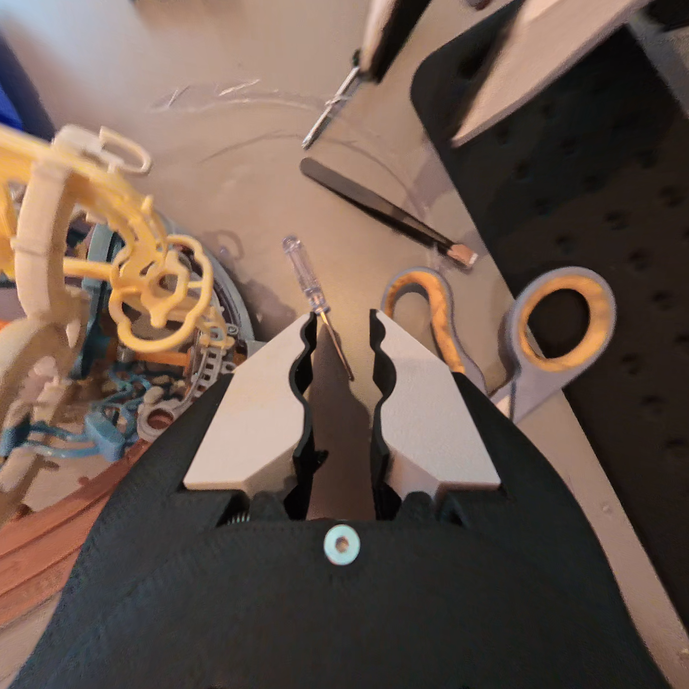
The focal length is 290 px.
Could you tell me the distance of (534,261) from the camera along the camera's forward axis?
0.488ft

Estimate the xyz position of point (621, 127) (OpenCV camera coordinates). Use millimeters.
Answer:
(135, -105, 140)

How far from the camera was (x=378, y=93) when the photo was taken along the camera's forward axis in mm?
179

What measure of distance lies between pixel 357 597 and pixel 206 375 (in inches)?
4.16

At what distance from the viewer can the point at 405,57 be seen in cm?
17.9

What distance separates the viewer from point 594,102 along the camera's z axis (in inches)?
5.64

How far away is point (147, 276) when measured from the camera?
0.312ft

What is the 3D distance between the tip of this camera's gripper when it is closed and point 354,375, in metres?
0.039

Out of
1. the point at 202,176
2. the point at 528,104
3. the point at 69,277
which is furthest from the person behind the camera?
the point at 202,176

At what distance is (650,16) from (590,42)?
0.225 ft

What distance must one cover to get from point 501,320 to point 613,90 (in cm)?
12.1

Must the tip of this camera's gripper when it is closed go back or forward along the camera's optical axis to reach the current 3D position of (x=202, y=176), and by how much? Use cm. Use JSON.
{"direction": "forward", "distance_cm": 3.6}

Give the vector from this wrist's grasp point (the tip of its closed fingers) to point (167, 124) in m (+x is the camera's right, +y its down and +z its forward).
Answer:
(-0.118, -0.131, 0.041)

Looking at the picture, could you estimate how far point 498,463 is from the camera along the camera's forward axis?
6.6cm

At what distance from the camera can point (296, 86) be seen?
0.185 m

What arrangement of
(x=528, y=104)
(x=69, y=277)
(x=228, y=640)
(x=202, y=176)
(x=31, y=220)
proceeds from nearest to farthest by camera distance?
(x=228, y=640) < (x=31, y=220) < (x=69, y=277) < (x=528, y=104) < (x=202, y=176)

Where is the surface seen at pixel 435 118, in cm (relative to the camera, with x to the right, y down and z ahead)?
(5.2, -12.9, 16.4)

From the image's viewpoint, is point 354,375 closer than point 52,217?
No

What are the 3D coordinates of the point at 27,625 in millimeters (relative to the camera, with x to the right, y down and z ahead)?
(-82, 72, 75)

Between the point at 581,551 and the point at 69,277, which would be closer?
the point at 581,551

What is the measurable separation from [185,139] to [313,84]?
9.0 centimetres

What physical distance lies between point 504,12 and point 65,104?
282 millimetres

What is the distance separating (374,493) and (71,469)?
13.4 cm

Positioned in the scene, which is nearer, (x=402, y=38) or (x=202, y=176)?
(x=402, y=38)

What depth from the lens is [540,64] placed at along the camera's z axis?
2.77 inches

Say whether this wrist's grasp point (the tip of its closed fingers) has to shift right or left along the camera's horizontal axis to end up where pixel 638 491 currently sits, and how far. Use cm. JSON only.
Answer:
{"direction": "right", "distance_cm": 14.2}

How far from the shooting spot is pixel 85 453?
0.080m
